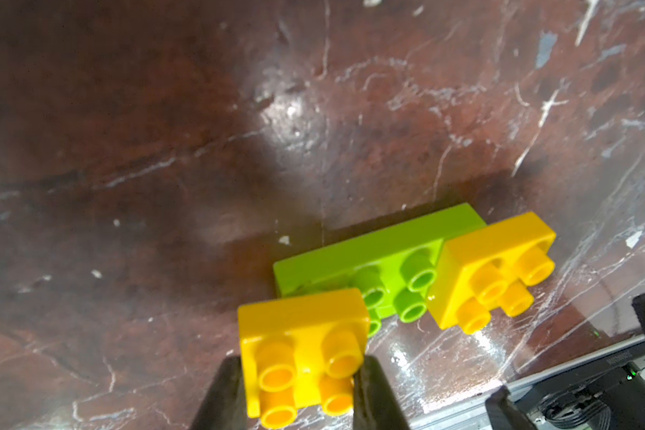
The in-plane displacement between the gripper axis and the yellow brick amounts to 0.000m to the right and 0.015m up.
